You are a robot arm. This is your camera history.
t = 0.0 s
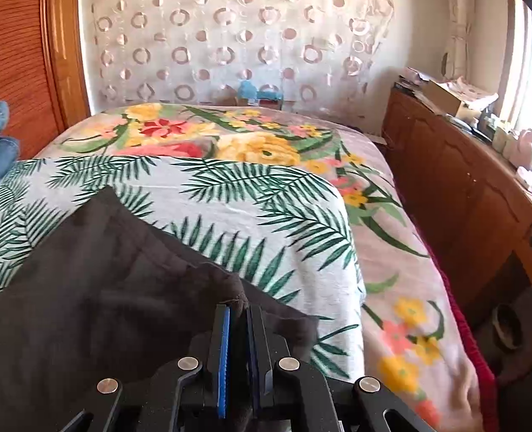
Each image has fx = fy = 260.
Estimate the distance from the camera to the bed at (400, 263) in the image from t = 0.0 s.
58 centimetres.
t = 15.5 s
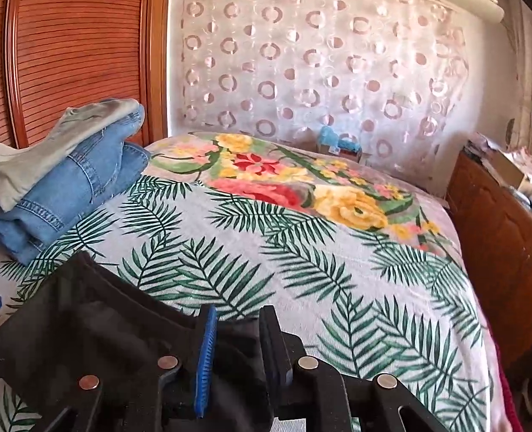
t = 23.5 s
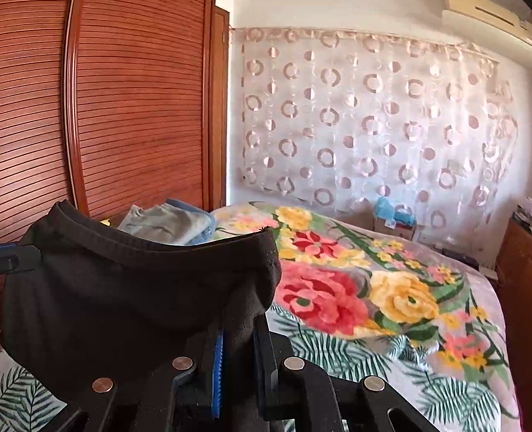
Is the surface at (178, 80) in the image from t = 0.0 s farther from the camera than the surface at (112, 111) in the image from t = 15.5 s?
Yes.
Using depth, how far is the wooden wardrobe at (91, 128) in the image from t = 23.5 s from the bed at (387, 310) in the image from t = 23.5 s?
120 centimetres.
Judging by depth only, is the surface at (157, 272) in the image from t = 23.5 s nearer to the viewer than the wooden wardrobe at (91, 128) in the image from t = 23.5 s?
Yes.
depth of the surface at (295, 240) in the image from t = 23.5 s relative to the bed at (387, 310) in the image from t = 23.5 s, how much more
39 centimetres.
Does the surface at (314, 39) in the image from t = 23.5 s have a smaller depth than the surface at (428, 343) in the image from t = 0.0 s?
No.
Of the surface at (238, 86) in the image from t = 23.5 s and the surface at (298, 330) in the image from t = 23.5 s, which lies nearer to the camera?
The surface at (298, 330) in the image from t = 23.5 s.
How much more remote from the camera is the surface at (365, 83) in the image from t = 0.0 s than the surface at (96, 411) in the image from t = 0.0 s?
167 centimetres.
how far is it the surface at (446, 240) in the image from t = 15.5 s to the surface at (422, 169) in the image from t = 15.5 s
109 centimetres.
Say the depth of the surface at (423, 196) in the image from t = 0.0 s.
135 centimetres.
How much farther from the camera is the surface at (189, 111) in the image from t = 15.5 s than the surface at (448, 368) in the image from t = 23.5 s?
160 centimetres.
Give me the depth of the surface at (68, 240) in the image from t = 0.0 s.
16 centimetres.
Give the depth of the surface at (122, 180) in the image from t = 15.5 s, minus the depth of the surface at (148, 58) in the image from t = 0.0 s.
-132 centimetres.
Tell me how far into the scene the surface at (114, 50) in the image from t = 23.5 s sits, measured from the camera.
71 centimetres.
